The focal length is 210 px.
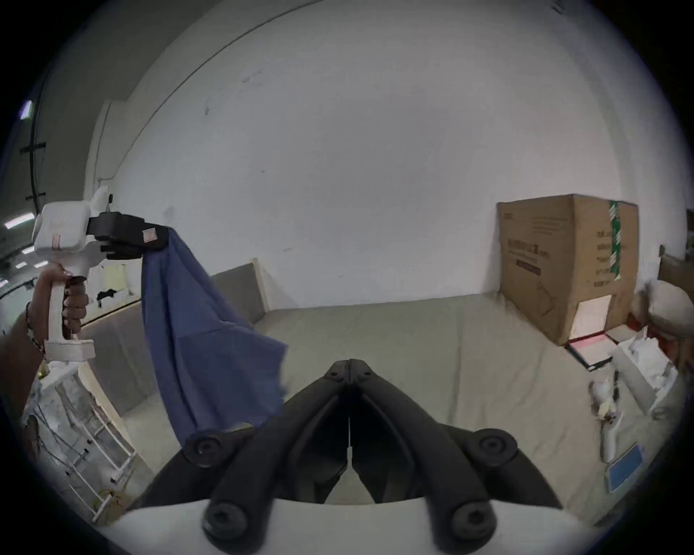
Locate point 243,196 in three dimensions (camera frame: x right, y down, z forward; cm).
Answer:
(-71.8, -56.7, 123.6)

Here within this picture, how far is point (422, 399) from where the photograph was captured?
1.455 feet

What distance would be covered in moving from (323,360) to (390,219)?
2.530 ft

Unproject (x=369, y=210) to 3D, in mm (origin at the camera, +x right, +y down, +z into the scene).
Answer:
(124, -364, 1067)

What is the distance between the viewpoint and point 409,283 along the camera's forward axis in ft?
3.641

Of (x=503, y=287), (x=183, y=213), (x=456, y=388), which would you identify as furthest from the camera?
(x=183, y=213)

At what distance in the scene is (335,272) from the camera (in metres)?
1.205

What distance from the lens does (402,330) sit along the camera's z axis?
819mm

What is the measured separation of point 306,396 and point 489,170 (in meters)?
1.257

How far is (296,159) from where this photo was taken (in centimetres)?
108.7

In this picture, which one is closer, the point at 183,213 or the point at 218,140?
the point at 218,140

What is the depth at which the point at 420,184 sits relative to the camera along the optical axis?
961 mm

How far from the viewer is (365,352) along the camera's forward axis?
0.715 meters

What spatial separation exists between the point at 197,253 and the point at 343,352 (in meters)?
1.568

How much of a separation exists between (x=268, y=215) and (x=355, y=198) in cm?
57.3

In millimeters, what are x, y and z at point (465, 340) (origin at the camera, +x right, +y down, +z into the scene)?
(428, 225, 642)

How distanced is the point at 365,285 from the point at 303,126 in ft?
3.444

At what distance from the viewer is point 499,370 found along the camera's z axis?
44.9 cm

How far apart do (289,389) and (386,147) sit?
1184mm

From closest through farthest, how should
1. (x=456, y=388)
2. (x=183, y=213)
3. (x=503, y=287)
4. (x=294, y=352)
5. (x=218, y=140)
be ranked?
(x=456, y=388) → (x=294, y=352) → (x=503, y=287) → (x=218, y=140) → (x=183, y=213)

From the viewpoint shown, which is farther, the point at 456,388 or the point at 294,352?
the point at 294,352

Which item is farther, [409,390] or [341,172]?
[341,172]

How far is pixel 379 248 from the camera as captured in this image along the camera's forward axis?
3.627 ft
